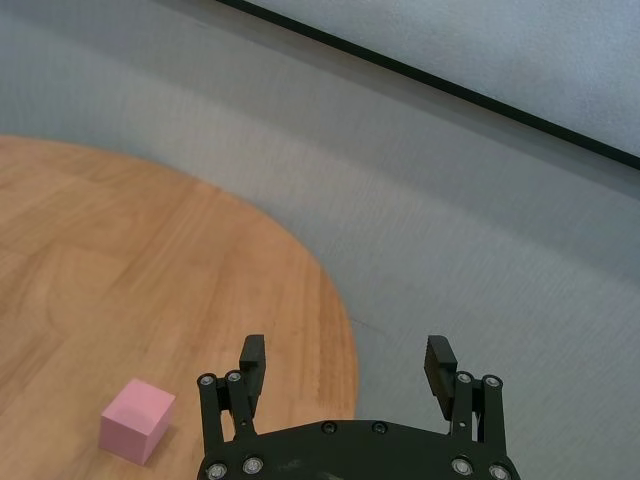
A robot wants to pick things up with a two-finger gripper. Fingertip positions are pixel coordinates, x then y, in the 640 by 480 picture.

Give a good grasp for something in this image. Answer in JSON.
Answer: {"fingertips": [[98, 412], [175, 447]]}

